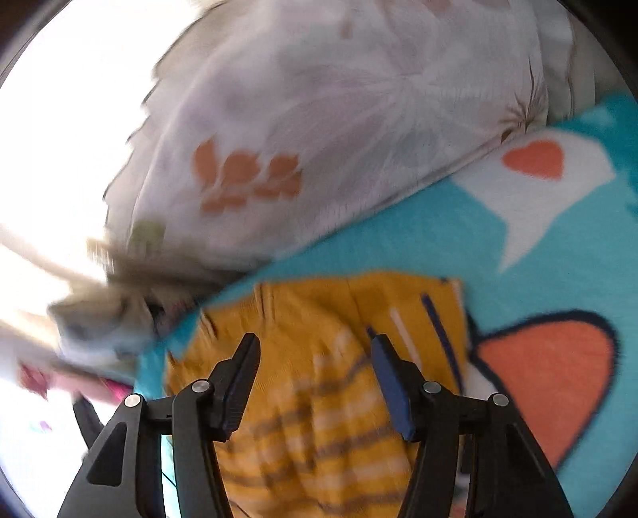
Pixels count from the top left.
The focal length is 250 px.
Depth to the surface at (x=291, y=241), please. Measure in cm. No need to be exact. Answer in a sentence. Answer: The camera is separated from the surface at (x=291, y=241) by 25cm.
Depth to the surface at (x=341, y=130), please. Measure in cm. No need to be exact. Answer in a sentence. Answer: The camera is separated from the surface at (x=341, y=130) by 13cm.
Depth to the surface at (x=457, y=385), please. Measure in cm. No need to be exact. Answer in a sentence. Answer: The camera is separated from the surface at (x=457, y=385) by 11cm.
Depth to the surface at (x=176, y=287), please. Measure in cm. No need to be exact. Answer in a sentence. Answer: The camera is separated from the surface at (x=176, y=287) by 38cm.
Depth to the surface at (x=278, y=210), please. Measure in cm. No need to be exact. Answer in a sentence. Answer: The camera is separated from the surface at (x=278, y=210) by 20cm.
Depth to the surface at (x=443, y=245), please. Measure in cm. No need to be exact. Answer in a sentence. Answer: The camera is separated from the surface at (x=443, y=245) by 16cm.
